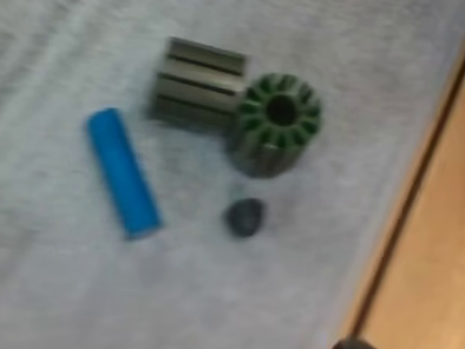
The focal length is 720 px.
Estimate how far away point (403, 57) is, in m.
0.398
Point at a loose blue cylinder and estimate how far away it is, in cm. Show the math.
Position in the image: (123, 173)
Edges: (98, 112), (146, 234)
Size in the image = sqrt((146 - 98)^2 + (234 - 112)^2) = 131 px
True size ≈ 6.4 cm
Depth = focal length * true size / size in the image = 720 * 6.4 / 131 = 35.2 cm
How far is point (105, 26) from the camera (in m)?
0.386
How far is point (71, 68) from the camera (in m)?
0.375
